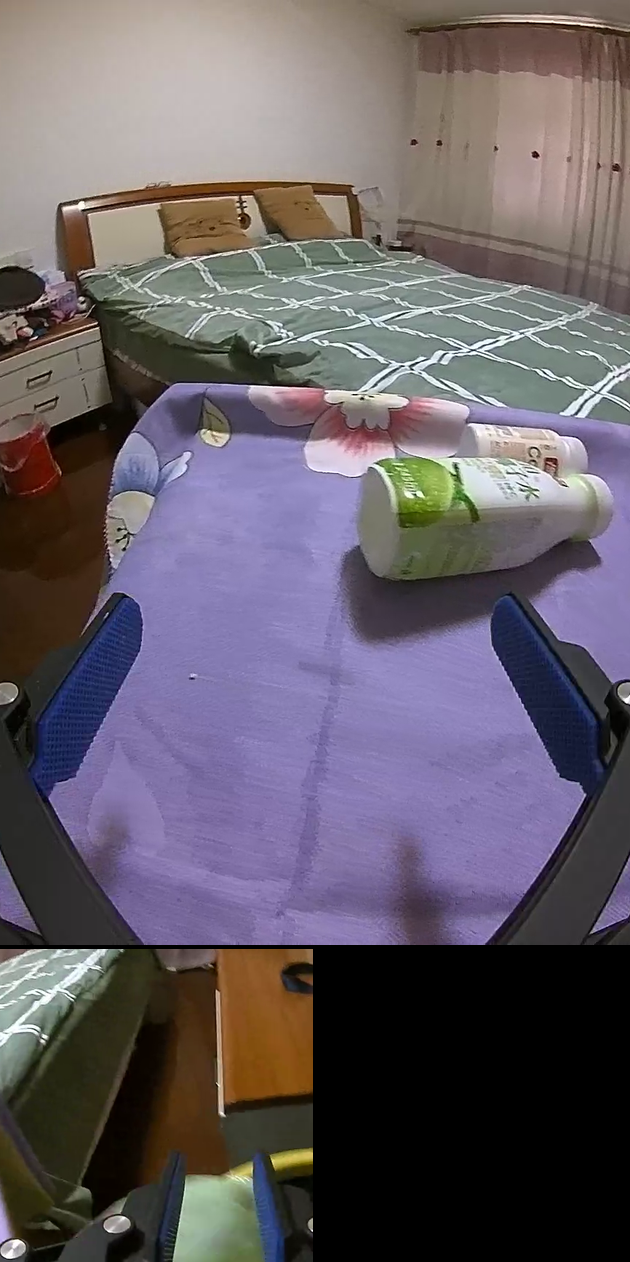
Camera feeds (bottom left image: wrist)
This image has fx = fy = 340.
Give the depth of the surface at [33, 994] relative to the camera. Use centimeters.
116.3
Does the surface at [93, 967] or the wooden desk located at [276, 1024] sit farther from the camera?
surface at [93, 967]
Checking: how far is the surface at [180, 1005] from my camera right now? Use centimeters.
227.3
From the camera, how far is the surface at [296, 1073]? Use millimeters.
529
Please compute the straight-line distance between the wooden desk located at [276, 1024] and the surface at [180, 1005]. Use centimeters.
169.5
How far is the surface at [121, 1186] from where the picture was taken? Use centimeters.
121.5
